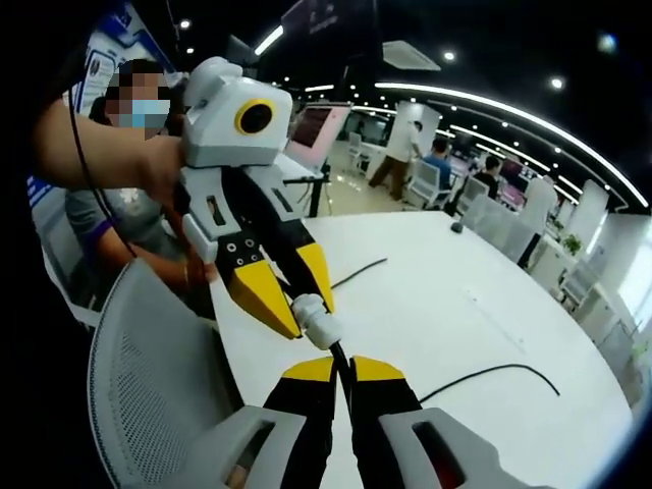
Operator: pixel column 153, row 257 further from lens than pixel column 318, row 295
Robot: Yes
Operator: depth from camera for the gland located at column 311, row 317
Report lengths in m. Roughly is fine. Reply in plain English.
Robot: That's 0.11 m.
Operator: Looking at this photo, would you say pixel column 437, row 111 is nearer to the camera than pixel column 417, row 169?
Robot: No
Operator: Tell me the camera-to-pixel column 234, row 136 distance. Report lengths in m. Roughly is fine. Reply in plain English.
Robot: That's 0.11 m.
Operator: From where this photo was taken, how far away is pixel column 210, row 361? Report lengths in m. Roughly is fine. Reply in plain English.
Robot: 0.27 m, roughly.
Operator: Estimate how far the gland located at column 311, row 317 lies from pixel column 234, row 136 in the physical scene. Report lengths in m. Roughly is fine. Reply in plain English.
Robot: roughly 0.12 m
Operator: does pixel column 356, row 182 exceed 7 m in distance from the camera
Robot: No
